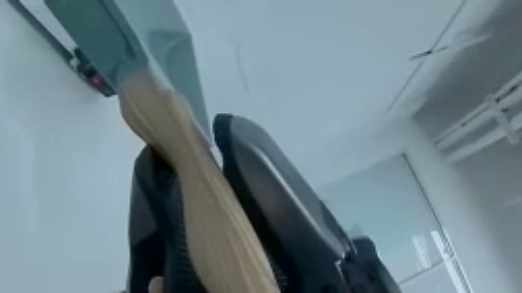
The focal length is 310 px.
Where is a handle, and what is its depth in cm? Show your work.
Position in the image: (234, 269)
Endpoints: (197, 268), (259, 242)
Apparent span = √((259 − 197)² + (268 − 242)²) = 67 px
Actual span ≈ 2.4 cm
Distance = focal length × actual span / apparent span = 310 × 2.4 / 67 = 11.1 cm
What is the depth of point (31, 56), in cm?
34.6
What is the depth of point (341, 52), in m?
1.305
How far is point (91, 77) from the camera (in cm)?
47.4
